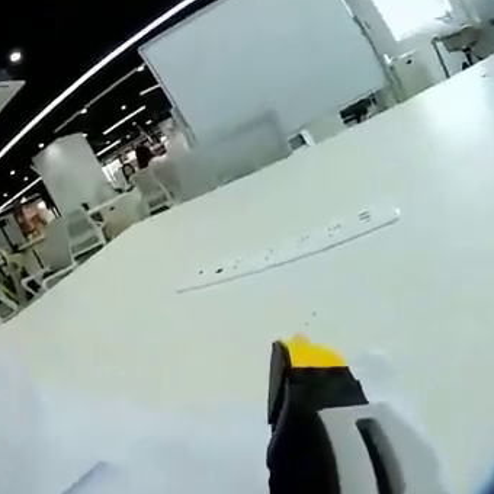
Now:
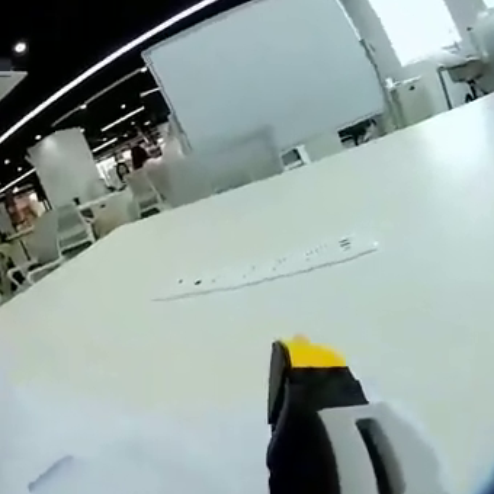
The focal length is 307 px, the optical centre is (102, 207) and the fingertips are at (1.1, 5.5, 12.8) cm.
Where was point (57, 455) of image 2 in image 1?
[83, 461]
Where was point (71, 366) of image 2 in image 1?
[92, 369]
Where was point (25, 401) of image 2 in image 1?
[46, 408]
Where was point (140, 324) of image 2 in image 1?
[161, 320]
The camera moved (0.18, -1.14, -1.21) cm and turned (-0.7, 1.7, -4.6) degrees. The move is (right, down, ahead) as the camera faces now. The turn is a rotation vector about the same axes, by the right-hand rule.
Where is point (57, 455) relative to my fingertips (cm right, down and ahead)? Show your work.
Same point in image 1: (83, 461)
Lens distortion: too large to triangulate
Estimated depth ≈ 17.5 cm
Right of the camera ≈ -3.4 cm
Down from the camera ≈ 18.9 cm
Offset = (right, down, depth) - fingertips = (-3.4, 18.9, 17.5) - (1.1, 5.5, 12.8) = (-4.5, 13.4, 4.7) cm
If I closed now, would that point be between the fingertips? no
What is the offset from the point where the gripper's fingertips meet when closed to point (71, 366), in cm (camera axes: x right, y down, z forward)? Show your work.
Same point in image 1: (92, 369)
Lens distortion: too large to triangulate
Estimated depth ≈ 31.1 cm
Right of the camera ≈ -3.4 cm
Down from the camera ≈ 17.9 cm
Offset = (right, down, depth) - fingertips = (-3.4, 17.9, 31.1) - (1.1, 5.5, 12.8) = (-4.5, 12.4, 18.3) cm
If I closed now, would that point be between the fingertips? no
